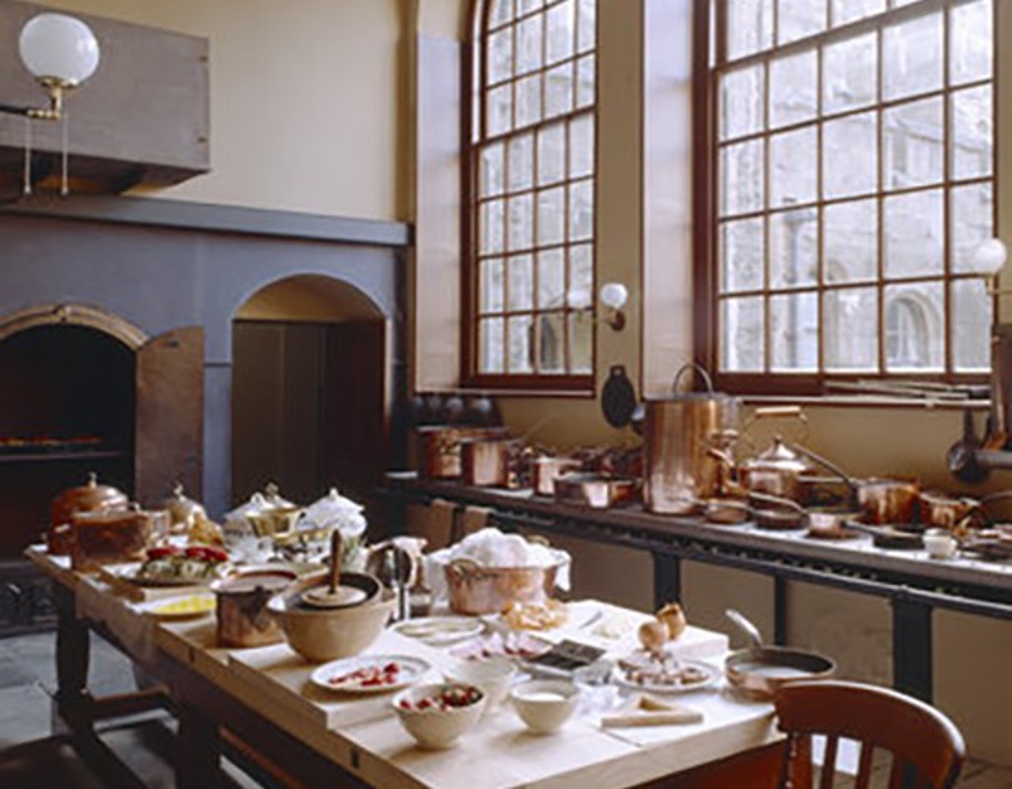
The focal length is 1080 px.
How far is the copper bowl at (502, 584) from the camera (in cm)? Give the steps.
Endpoints: (446, 586), (553, 590)
Actual size ≈ 28.9 cm
Size in the image = sqrt((553 - 446)^2 + (590 - 586)^2) = 107 px
Depth = focal length * actual size / size in the image = 1080 * 28.9 / 107 = 291.7 cm
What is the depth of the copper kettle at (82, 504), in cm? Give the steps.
Endpoints: (49, 551), (123, 492)
Actual size ≈ 35.0 cm
Size in the image = sqrt((123 - 49)^2 + (551 - 492)^2) = 95 px
Depth = focal length * actual size / size in the image = 1080 * 35.0 / 95 = 397.9 cm
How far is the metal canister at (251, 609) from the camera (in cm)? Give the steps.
Endpoints: (218, 584), (292, 584)
Actual size ≈ 17.6 cm
Size in the image = 292 - 218 = 74 px
Depth = focal length * actual size / size in the image = 1080 * 17.6 / 74 = 256.9 cm
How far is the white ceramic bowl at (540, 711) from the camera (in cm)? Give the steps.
Endpoints: (510, 701), (579, 701)
Actual size ≈ 12.8 cm
Size in the image = 579 - 510 = 69 px
Depth = focal length * actual size / size in the image = 1080 * 12.8 / 69 = 200.3 cm
